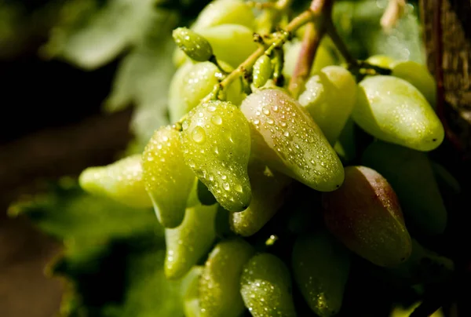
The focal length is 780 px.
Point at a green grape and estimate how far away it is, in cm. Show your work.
Location: (220, 151)
Endpoints: (206, 103), (236, 210)
Size in the image = √((236 - 206)² + (210 - 103)²) = 111 px
Physical size ≈ 3.1 cm
Depth = focal length · physical size / size in the image = 780 · 3.1 / 111 = 21.8 cm
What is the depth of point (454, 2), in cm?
26.5
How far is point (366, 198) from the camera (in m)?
0.230
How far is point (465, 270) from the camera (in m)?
0.251
